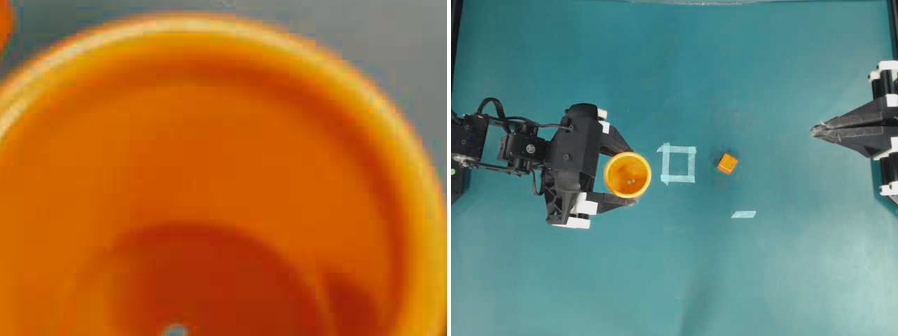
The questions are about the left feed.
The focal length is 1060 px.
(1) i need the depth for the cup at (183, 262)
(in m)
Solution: 0.159 m
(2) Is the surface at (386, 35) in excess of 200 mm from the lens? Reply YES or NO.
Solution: YES
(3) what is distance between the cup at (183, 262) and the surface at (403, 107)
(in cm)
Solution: 21.7 cm
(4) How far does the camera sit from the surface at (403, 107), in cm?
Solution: 36.3 cm
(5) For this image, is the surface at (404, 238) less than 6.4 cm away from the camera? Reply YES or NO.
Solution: NO
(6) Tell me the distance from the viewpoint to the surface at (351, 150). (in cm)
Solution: 12.9 cm
